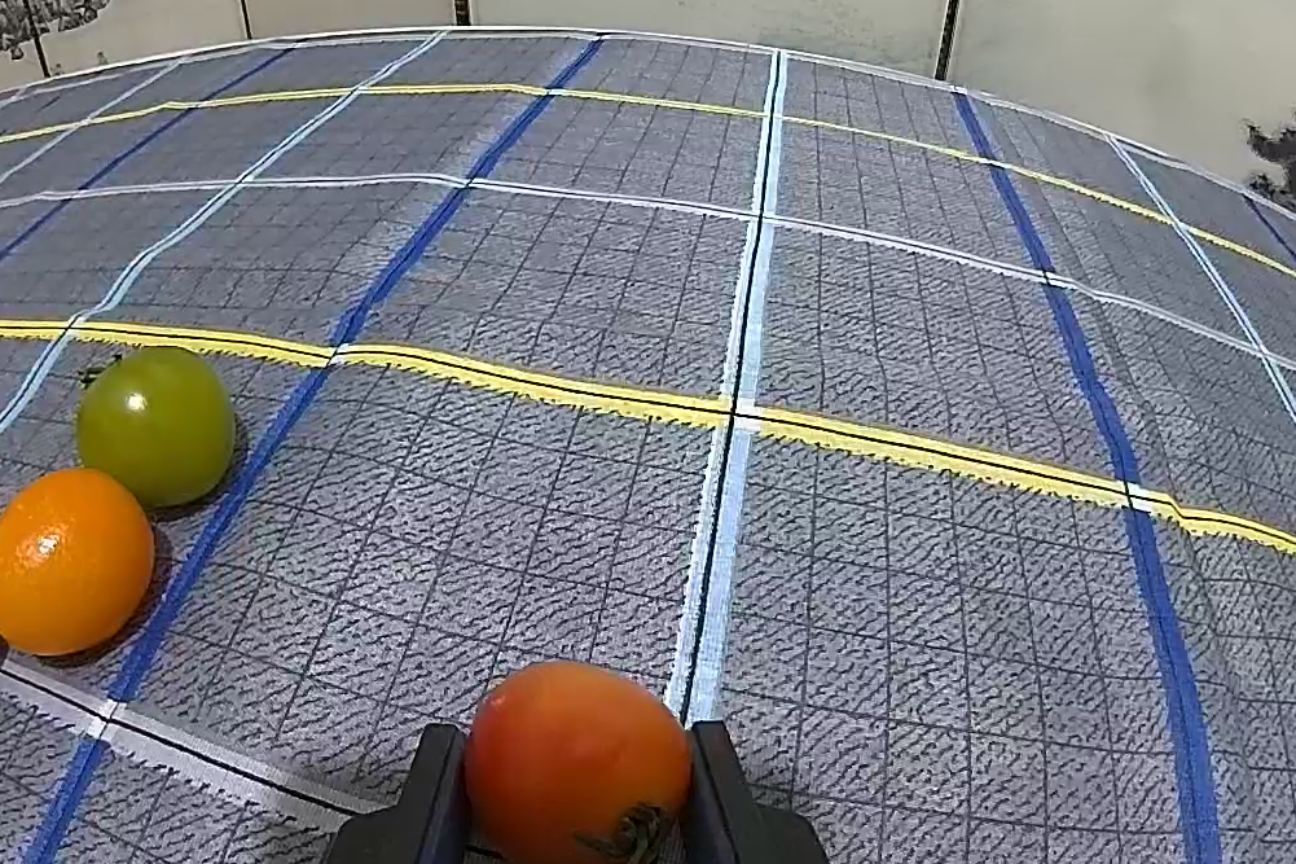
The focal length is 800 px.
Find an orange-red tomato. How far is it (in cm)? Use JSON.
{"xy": [576, 771], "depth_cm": 10.0}
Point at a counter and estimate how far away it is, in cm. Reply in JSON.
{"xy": [965, 441], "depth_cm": 17.6}
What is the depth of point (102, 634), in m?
0.134
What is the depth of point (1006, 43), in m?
0.561
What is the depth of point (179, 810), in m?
0.121
